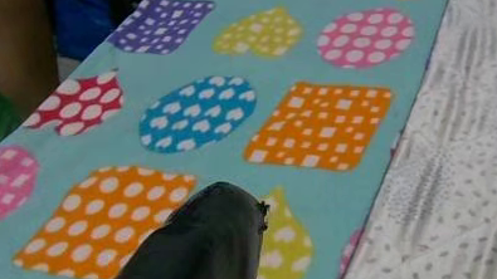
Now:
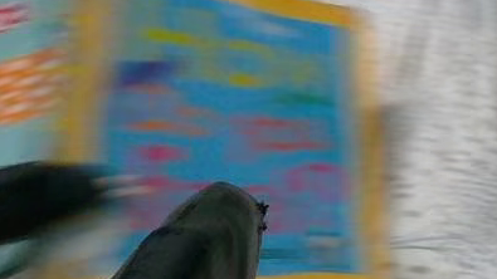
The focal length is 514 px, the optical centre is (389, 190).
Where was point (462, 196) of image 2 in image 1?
out of view
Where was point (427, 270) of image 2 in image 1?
out of view
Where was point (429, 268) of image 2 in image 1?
out of view
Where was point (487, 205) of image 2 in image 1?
out of view
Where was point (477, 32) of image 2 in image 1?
out of view
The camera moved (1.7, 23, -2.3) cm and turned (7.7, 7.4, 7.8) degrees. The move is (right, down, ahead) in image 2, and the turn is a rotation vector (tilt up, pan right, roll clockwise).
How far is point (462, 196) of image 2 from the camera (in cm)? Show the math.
Same point in image 1: out of view, so can't triangulate
Depth ≈ 29.7 cm
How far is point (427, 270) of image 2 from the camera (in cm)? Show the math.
Same point in image 1: out of view, so can't triangulate
Depth ≈ 26.1 cm
